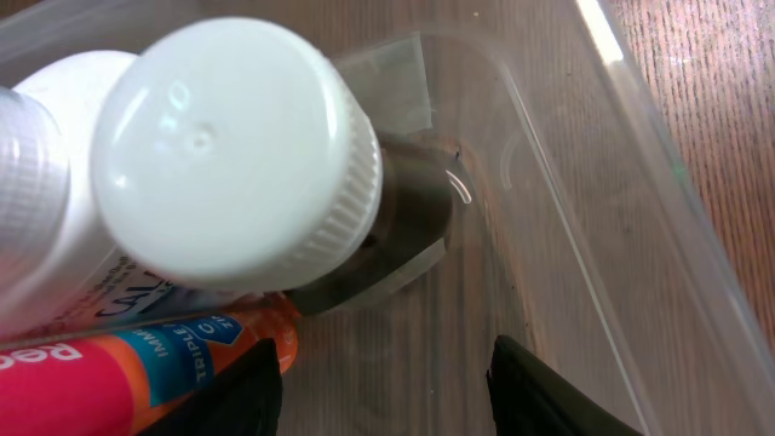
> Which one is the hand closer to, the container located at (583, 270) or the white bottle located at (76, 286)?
white bottle
